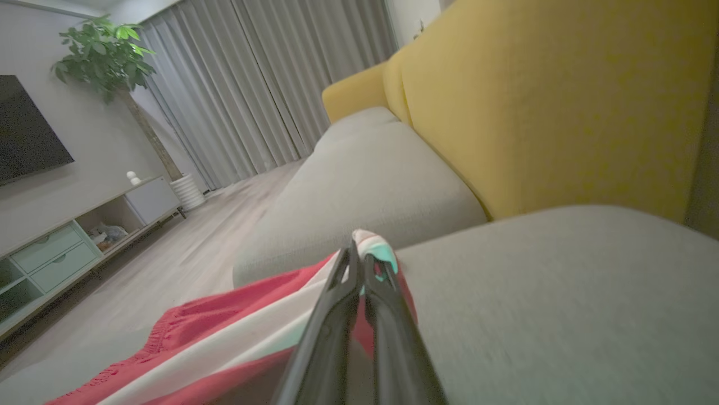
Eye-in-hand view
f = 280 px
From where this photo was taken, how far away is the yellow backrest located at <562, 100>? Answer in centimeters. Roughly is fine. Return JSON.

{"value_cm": 37}

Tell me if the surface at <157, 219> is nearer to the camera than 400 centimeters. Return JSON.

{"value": true}

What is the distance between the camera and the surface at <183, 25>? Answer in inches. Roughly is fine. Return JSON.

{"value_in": 119}

